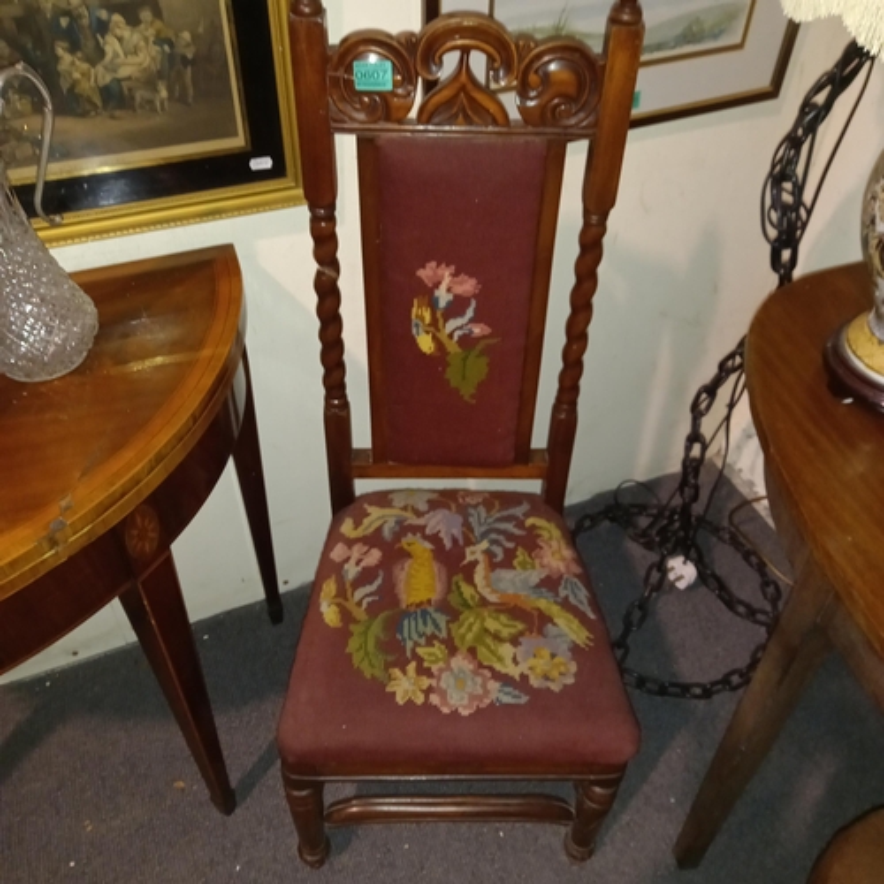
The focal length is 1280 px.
The segment joining the tapered table leg at [762, 711] and the chair front leg at [308, 819] has a length of 0.73 metres.
To fit around the chair front leg at [308, 819], the fingers should spread 0.05 metres.
